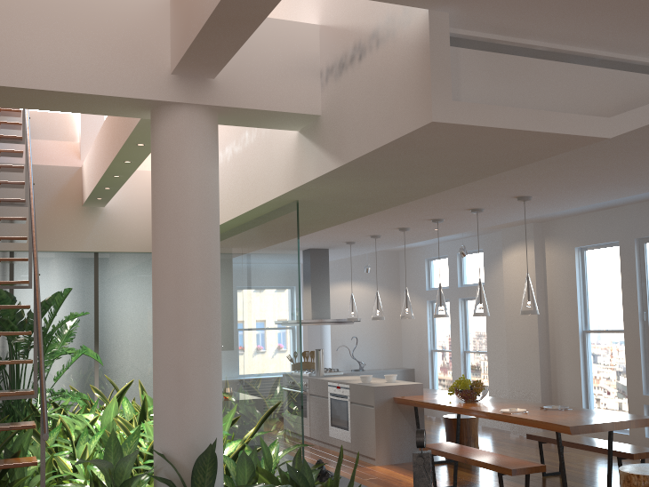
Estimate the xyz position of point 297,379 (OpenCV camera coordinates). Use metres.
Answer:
(-0.16, 0.83, 4.76)

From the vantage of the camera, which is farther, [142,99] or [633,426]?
[633,426]

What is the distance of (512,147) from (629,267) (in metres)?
5.57

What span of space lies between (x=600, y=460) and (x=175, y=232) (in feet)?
19.8

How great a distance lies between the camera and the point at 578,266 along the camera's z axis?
9.26 metres

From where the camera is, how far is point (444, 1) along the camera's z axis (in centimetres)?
297

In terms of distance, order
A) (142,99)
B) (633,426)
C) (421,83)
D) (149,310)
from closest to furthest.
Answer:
(421,83)
(142,99)
(633,426)
(149,310)

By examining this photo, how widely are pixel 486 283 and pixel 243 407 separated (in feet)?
19.5

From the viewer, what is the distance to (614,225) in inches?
341

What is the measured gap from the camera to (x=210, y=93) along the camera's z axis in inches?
152

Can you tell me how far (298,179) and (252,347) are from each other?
5.57ft

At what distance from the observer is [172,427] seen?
367cm

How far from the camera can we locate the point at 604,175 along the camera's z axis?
5641 mm

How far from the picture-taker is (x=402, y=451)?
8362 millimetres

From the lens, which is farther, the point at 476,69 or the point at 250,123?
the point at 250,123

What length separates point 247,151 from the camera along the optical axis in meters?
5.28

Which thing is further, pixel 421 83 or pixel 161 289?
pixel 161 289

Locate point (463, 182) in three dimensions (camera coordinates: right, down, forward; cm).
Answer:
(77, -34, 434)

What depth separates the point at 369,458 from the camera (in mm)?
8425

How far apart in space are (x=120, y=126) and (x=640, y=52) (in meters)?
3.32

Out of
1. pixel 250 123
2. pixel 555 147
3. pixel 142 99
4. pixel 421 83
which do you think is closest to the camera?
pixel 421 83

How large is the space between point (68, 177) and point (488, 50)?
5.40 metres

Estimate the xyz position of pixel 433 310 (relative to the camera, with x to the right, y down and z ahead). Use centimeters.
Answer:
(175, 108, 1255)
